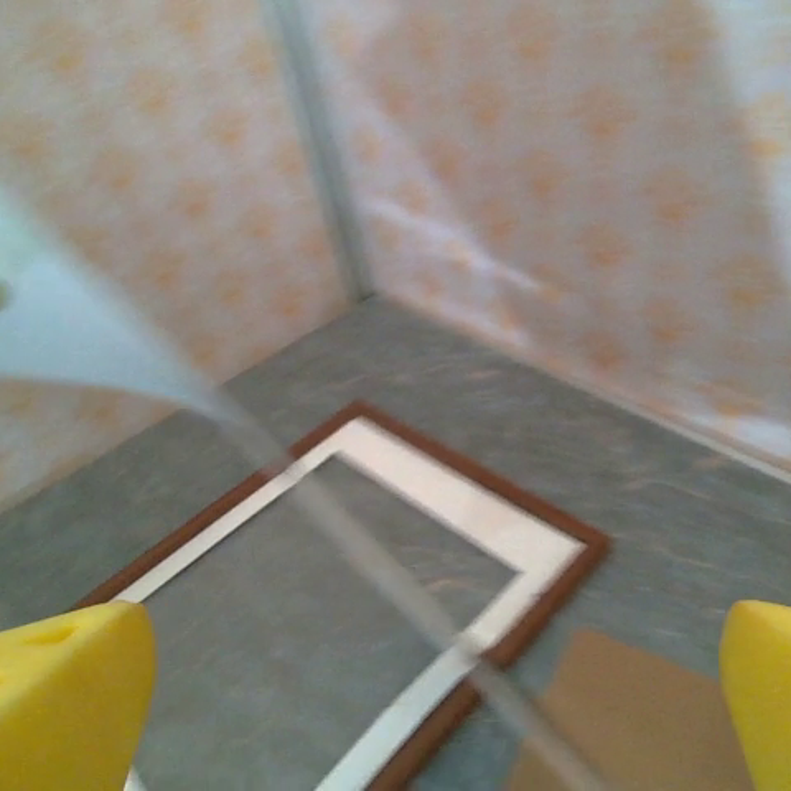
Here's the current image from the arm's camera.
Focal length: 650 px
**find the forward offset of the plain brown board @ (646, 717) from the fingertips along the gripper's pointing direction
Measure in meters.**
about 0.221 m

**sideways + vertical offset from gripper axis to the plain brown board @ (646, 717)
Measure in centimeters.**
14.2 cm to the right, then 31.3 cm down

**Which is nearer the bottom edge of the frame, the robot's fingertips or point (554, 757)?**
point (554, 757)

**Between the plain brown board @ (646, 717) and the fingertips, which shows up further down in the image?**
the plain brown board @ (646, 717)

